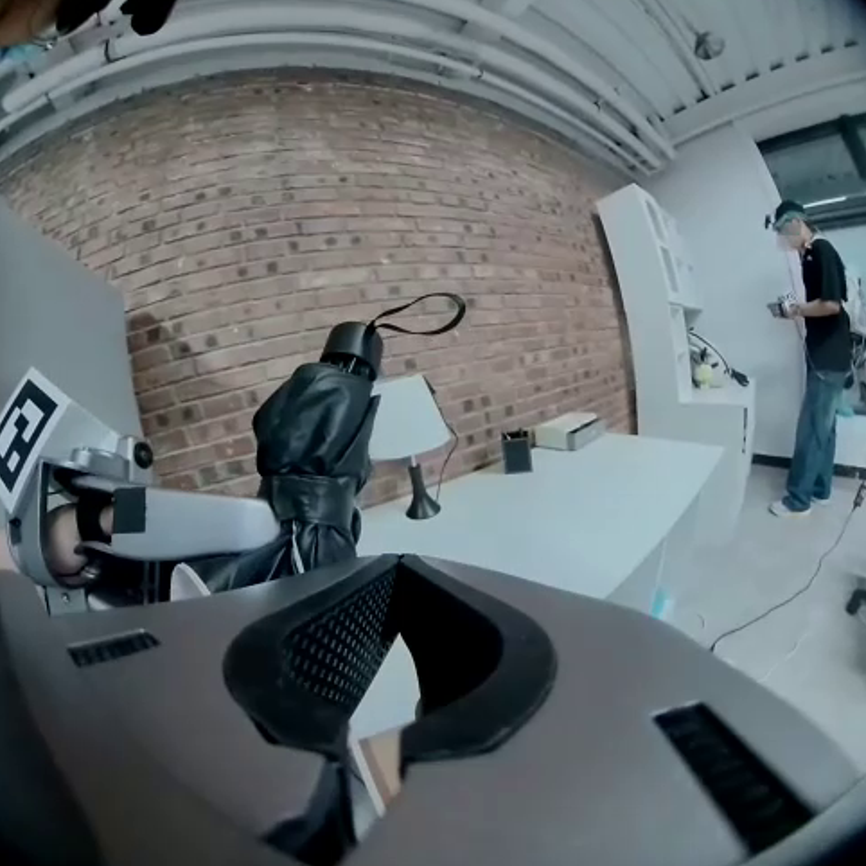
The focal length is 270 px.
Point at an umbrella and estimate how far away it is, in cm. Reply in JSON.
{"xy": [313, 426], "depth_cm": 13.4}
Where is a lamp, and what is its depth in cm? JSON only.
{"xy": [408, 430], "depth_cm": 59.0}
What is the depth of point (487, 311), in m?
0.917
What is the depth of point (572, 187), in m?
1.087
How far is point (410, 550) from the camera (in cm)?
55.5
